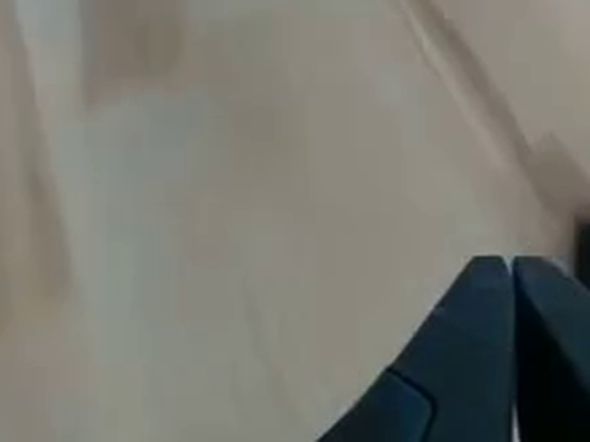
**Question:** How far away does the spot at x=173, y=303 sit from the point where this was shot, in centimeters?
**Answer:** From the viewpoint of this photo, the spot at x=173, y=303 is 19.9 cm away.

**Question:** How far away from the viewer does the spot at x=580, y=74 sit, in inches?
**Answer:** The camera is separated from the spot at x=580, y=74 by 7.6 in.

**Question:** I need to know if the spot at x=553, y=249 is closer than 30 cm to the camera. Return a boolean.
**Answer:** true

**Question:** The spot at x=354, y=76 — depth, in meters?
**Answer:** From where the picture was taken, the spot at x=354, y=76 is about 0.212 m away.

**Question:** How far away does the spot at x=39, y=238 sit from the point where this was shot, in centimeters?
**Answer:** The range from the camera to the spot at x=39, y=238 is 21.6 cm.

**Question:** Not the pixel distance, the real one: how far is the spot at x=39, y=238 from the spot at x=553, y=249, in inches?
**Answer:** The spot at x=39, y=238 and the spot at x=553, y=249 are 4.6 in apart.

